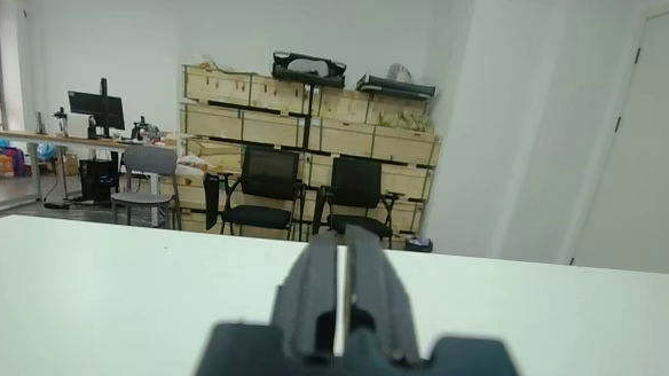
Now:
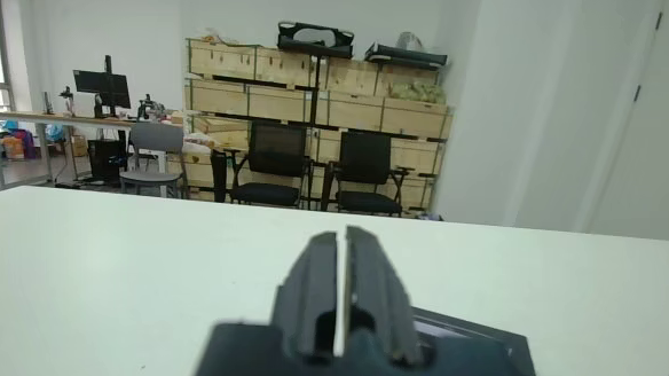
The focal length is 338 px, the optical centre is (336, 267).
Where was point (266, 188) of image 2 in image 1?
[258, 211]
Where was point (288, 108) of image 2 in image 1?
[281, 133]
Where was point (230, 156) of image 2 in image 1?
[223, 179]
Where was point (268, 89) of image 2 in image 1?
[262, 115]
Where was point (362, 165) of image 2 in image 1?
[353, 190]
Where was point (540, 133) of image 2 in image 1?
[524, 162]
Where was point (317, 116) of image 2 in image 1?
[310, 142]
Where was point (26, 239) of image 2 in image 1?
[18, 271]
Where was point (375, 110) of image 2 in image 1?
[366, 137]
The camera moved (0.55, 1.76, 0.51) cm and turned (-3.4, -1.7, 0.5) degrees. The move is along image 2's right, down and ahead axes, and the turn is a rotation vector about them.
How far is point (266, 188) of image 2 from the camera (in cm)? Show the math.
Match in image 1: (258, 211)
Lens distortion: small
With the camera's turn undone = (258, 211) rotated by (3.4, 1.7, -0.5) degrees = (267, 191)
Parallax in y = 191 - 188 = 3 px, too small to triangulate
Estimated depth: about 239.2 cm
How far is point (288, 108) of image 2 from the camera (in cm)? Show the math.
Match in image 1: (281, 133)
Lens distortion: small
With the camera's turn undone = (281, 133) rotated by (3.4, 1.7, -0.5) degrees = (289, 110)
Parallax in y = 110 - 108 = 2 px, too small to triangulate
Estimated depth: about 283.1 cm
